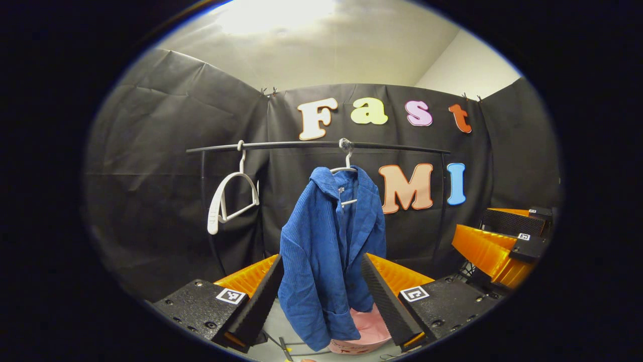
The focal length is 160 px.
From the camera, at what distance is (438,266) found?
0.708m

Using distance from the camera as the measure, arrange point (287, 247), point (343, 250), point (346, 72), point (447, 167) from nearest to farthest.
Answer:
point (287, 247) → point (343, 250) → point (447, 167) → point (346, 72)

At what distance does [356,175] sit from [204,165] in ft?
1.285

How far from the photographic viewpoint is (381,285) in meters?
0.085

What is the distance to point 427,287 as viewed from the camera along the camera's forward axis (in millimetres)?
60

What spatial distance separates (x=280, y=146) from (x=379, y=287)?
0.354m

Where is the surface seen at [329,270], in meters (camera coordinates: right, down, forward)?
(0.016, 0.182, 0.260)

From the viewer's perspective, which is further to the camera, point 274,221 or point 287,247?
point 274,221

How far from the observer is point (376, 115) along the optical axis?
2.677 feet

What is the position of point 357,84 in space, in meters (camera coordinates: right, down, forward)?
(0.242, -0.761, 0.867)

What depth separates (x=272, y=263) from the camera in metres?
0.127

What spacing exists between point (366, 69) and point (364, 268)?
2.432 meters

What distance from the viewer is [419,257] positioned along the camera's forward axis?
0.772 meters

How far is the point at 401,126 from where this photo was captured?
0.783 metres

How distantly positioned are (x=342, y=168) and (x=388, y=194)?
0.493m

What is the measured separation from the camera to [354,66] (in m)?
1.585

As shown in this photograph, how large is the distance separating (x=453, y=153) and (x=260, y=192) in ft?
3.972

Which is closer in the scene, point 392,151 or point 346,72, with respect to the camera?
point 392,151

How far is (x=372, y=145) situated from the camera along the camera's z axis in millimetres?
409

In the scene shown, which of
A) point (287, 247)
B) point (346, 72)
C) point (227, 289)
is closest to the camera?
point (227, 289)

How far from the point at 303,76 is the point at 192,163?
7.069 ft

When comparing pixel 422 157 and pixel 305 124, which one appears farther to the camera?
pixel 305 124

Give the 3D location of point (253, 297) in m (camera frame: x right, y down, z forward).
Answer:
(-0.041, 0.079, 0.067)
